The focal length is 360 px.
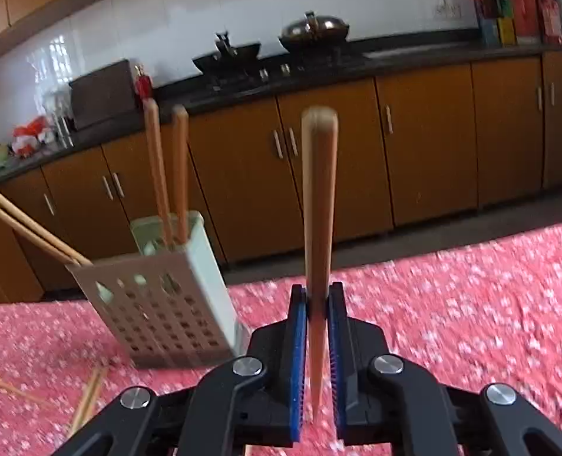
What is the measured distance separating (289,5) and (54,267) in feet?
5.985

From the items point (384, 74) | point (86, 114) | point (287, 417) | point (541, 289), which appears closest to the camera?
point (287, 417)

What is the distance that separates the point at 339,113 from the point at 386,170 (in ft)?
1.009

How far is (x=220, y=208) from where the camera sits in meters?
1.491

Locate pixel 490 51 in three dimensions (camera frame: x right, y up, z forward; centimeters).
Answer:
(83.4, 70.9, 116.2)

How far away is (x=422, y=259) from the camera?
16.36 inches

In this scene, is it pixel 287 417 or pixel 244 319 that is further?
pixel 244 319

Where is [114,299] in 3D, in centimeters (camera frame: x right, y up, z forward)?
(-15.4, -6.7, 30.6)

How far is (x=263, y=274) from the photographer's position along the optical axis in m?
1.565

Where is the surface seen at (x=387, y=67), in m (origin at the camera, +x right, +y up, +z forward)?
(0.384, 0.592, 1.207)

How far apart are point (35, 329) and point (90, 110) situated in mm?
1676

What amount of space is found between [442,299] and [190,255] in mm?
254

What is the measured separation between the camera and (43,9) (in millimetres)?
1267

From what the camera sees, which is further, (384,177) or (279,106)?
(384,177)

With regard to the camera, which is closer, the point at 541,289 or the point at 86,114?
the point at 541,289

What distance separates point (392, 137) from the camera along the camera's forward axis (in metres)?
1.337

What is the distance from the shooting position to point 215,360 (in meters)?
0.343

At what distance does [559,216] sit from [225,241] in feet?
5.053

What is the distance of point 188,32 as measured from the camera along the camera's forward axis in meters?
1.644

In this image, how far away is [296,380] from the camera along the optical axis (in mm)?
74

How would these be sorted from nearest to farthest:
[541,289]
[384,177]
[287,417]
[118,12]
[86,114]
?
[287,417] < [541,289] < [384,177] < [118,12] < [86,114]

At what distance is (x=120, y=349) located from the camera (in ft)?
1.275

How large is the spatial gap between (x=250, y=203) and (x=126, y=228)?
0.585 meters
